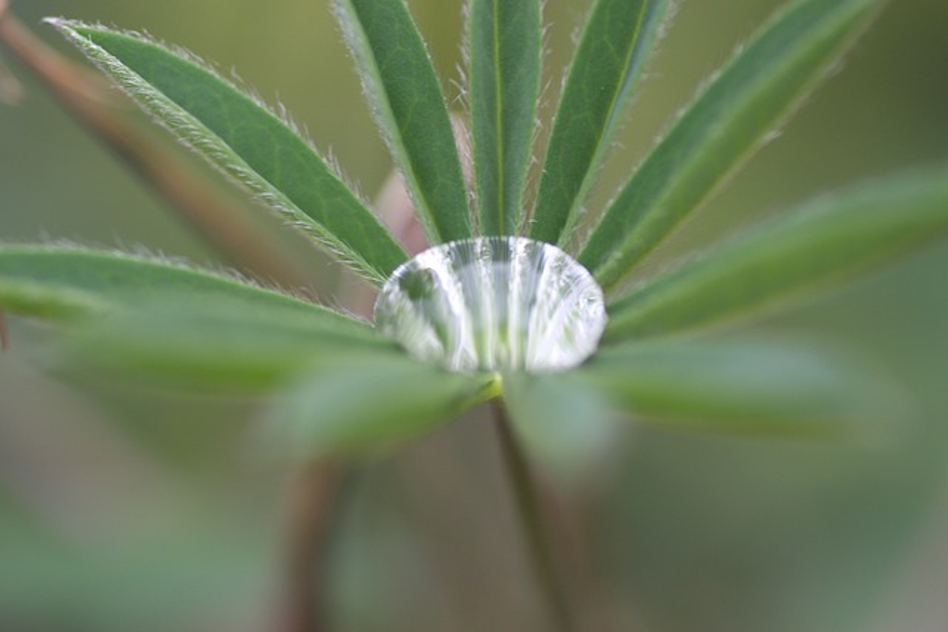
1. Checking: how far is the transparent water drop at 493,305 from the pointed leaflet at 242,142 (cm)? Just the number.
1.0
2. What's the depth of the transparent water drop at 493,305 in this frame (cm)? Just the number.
5.9
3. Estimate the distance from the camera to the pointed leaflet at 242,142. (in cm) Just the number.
5.9
